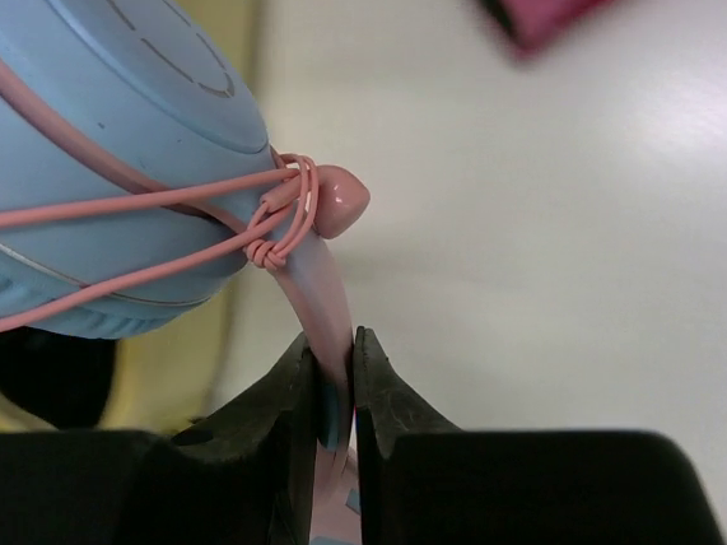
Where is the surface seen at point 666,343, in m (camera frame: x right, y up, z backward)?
(0.154, -0.036, -0.256)

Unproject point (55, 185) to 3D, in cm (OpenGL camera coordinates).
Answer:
(-4.9, 1.4, -7.9)

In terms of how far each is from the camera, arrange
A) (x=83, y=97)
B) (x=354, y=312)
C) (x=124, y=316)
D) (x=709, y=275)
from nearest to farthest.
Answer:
(x=83, y=97) < (x=124, y=316) < (x=709, y=275) < (x=354, y=312)

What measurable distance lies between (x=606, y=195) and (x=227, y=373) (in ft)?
0.94

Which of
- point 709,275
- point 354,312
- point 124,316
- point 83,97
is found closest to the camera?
point 83,97

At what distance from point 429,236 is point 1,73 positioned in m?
0.26

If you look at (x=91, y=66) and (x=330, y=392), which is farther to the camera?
(x=330, y=392)

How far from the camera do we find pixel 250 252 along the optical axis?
0.10m

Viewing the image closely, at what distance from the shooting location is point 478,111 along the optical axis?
0.980 feet

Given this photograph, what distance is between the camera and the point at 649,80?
25.6cm

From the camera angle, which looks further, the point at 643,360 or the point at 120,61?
the point at 643,360

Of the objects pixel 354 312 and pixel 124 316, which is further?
pixel 354 312

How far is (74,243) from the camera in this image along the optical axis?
8.3 cm

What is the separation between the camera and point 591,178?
0.27 metres

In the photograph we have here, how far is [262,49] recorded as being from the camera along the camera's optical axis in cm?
36.2

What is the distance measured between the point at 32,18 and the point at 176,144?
0.085ft

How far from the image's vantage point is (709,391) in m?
0.25

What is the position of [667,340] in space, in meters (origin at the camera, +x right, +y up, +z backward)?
(0.155, -0.035, -0.256)

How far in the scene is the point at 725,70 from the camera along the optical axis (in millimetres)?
241

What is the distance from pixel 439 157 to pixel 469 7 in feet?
0.29

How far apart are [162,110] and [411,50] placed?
0.27m

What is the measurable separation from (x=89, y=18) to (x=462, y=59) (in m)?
0.26

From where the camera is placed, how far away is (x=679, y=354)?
0.25m
